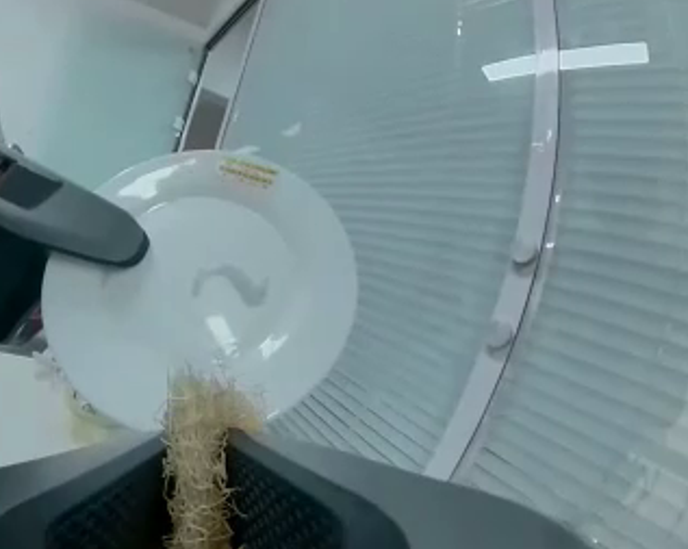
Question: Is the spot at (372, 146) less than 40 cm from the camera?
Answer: no

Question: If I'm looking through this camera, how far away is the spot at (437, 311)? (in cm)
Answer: about 48.8 cm

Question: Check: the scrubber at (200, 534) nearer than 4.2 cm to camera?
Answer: no

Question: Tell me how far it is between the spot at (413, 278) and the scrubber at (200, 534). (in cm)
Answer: about 47.0 cm

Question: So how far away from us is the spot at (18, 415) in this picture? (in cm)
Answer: about 28.7 cm

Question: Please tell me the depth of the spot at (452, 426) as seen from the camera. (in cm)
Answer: about 40.5 cm

